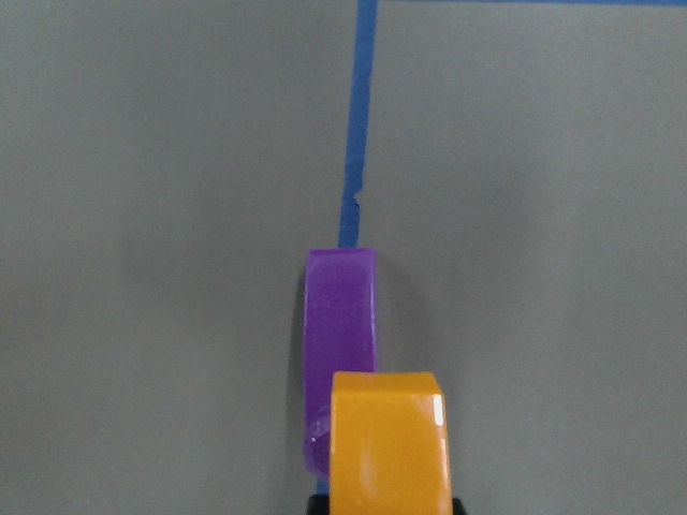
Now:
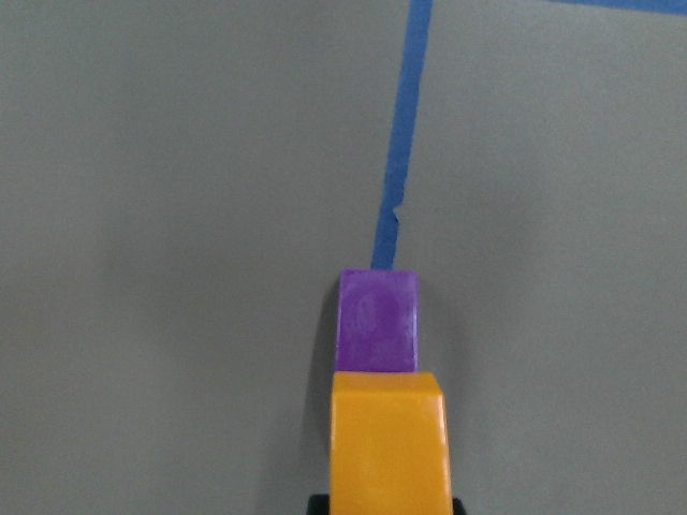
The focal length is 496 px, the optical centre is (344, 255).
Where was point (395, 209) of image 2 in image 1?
[356, 196]
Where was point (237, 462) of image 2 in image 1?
[232, 428]
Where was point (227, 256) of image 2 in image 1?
[212, 247]
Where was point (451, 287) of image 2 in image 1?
[409, 260]
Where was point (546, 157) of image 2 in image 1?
[486, 139]
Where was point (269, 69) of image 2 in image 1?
[239, 81]
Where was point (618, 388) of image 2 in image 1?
[566, 341]
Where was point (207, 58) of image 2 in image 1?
[185, 77]
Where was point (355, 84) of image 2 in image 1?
[314, 88]
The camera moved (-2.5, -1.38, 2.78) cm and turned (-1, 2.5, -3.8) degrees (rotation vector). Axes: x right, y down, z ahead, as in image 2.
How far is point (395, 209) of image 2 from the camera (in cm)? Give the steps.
Match in image 1: (356, 196)
Lens distortion: small
With the camera's turn undone = (356, 196) rotated by (1, -2.5, 3.8) degrees = (339, 187)
Shift in x = 339 - 395 = -56 px
Pixels from centre = 339 - 344 = -5 px
Depth = (focal length * move right - pixels from centre * move ahead) / shift = (496 * (-2.5) - (-5) * 2.78) / (-56) = (-1240 - (-13.9)) / (-56) = -1226.1 / (-56) = 21.9 cm
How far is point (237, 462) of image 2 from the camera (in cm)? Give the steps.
Match in image 1: (232, 428)
Lens distortion: small
With the camera's turn undone = (232, 428) rotated by (1, -2.5, 3.8) degrees = (199, 412)
Shift in y = 412 - 462 = -50 px
Pixels from centre = 412 - 255 = 157 px
Depth = (focal length * move down - pixels from centre * move ahead) / shift = (496 * (-1.38) - 157 * 2.78) / (-50) = (-684.48 - 436.46) / (-50) = -1120.94 / (-50) = 22.4 cm
